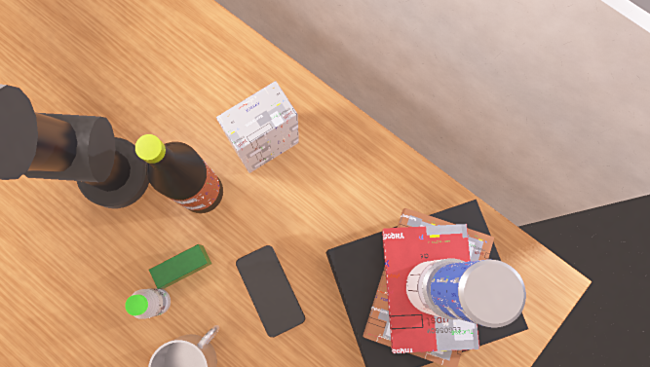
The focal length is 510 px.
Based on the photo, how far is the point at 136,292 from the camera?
746 mm

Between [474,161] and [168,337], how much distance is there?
2.812 feet

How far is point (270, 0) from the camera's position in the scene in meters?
1.307

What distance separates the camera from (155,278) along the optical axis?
79.1 cm

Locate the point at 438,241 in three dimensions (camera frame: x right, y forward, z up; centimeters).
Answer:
(16.3, 74.8, -8.5)

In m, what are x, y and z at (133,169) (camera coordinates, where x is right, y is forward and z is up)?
(-0.320, 0.831, 0.023)

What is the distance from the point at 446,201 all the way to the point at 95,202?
59.0cm

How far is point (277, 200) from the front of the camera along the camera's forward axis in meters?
0.867

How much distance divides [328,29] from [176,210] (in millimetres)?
613

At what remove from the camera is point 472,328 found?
28.62 inches

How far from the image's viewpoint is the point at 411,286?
0.692 meters

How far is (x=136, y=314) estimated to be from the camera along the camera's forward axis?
2.344 feet

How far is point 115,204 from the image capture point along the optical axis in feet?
2.696

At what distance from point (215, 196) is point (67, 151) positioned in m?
0.253

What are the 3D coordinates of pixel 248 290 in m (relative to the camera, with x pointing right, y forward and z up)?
(-0.127, 0.829, -0.177)

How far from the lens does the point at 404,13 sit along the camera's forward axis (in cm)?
96.0

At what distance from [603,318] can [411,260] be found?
1316mm
